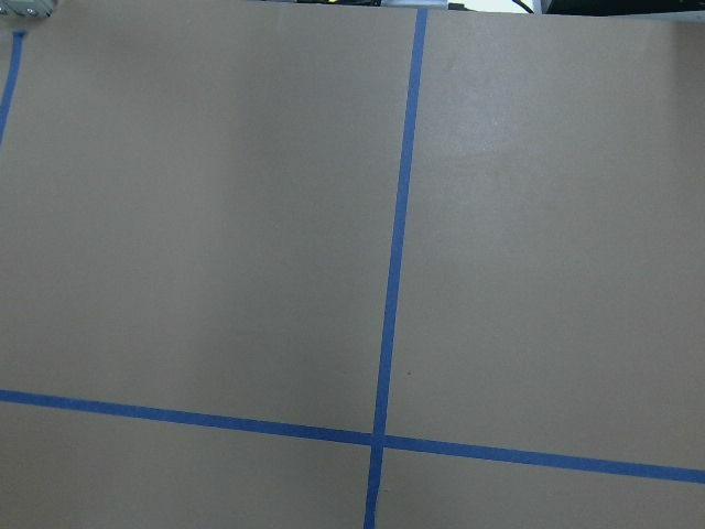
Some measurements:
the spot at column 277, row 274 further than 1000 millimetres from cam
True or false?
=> False
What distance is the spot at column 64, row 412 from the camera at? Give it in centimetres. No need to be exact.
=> Maybe 44 centimetres.
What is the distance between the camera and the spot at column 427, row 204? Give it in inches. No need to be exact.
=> I'd say 18 inches.
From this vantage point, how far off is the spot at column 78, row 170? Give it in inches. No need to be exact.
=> The camera is 19 inches from the spot at column 78, row 170.
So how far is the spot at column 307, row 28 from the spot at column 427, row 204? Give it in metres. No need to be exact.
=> Close to 0.21 metres.
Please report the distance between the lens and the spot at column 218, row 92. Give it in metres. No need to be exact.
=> Its depth is about 0.49 metres.
